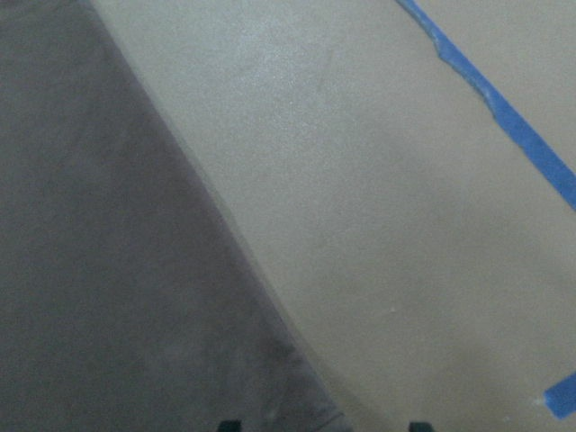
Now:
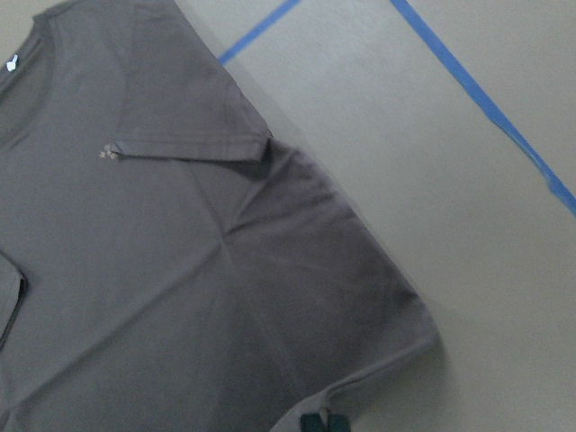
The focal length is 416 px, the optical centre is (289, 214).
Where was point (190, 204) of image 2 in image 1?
out of view
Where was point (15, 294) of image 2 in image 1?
out of view
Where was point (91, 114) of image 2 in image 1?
out of view
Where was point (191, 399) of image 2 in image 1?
out of view
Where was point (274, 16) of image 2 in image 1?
out of view
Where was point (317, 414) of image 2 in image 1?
out of view
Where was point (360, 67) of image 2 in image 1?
out of view
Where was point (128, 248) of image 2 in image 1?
out of view
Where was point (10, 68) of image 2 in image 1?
out of view
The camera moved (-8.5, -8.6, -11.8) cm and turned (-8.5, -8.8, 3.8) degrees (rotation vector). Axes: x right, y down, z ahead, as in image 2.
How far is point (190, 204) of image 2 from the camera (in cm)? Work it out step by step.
In image 1: out of view, so can't triangulate
Depth by eye ≈ 38.0 cm
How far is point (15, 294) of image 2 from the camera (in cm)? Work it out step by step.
In image 1: out of view, so can't triangulate
Depth by eye ≈ 43.2 cm
